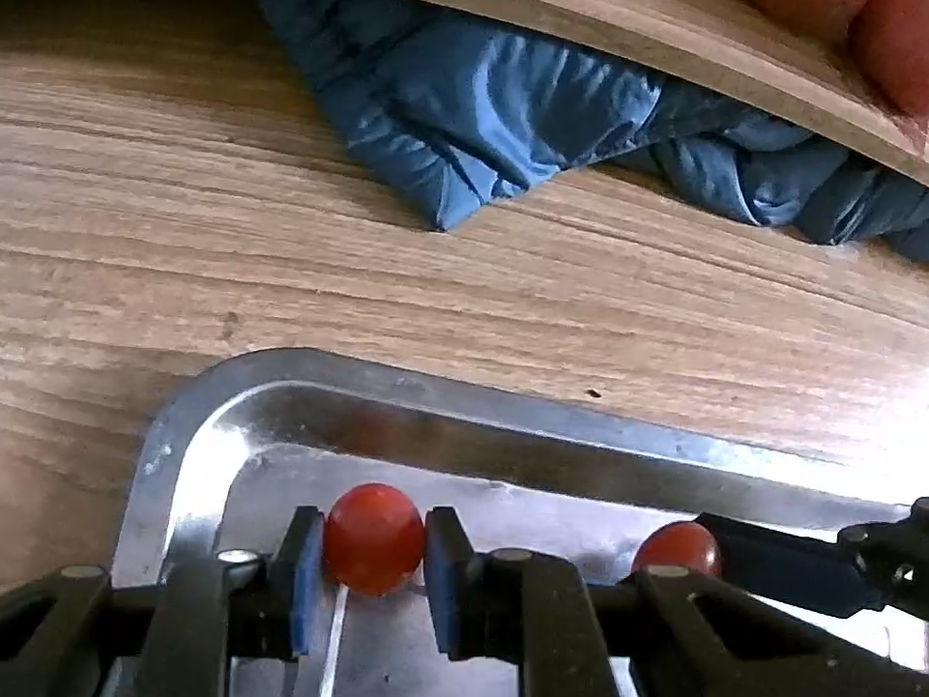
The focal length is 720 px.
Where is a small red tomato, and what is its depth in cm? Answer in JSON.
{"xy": [375, 534], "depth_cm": 14.7}
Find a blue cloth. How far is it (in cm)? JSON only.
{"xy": [461, 110], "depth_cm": 21.5}
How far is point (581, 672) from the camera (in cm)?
6.9
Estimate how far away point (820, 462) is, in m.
0.201
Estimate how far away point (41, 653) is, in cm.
7.3
